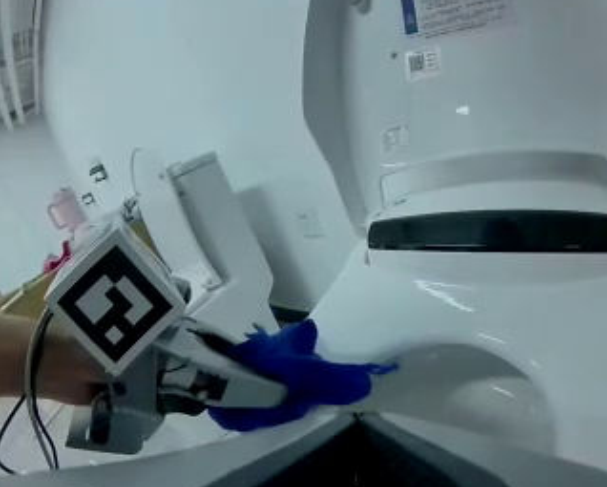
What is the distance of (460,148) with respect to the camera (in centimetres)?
33.5

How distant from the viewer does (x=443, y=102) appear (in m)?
0.333

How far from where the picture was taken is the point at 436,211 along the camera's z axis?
0.337 m

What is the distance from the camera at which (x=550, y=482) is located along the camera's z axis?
39mm

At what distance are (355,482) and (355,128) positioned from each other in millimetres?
440

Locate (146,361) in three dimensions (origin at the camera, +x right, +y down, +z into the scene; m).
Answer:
(-0.101, 0.071, 0.166)

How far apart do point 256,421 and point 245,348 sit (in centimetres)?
7.2

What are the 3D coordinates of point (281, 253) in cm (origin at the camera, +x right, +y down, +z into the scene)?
(-7.4, 3.1, 97.5)

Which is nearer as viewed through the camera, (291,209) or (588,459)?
(588,459)

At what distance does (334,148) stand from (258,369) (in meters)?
0.329

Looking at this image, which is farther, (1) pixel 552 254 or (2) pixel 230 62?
(2) pixel 230 62

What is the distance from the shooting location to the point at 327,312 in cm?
36.7

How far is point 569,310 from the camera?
0.196 m

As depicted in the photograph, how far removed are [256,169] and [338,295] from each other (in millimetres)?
593

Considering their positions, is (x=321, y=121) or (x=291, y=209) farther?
(x=291, y=209)

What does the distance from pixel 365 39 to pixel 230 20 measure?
0.491m

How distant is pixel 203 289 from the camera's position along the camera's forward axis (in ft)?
2.598

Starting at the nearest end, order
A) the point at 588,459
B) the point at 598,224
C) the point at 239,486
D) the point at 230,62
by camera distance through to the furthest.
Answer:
the point at 239,486 → the point at 588,459 → the point at 598,224 → the point at 230,62

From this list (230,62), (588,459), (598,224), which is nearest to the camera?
(588,459)

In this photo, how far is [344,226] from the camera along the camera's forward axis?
2.423ft

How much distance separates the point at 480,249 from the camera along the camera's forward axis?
27.6cm

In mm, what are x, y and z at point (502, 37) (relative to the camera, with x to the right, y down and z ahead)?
(223, -255, 259)

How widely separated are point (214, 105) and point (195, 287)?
21.41 inches
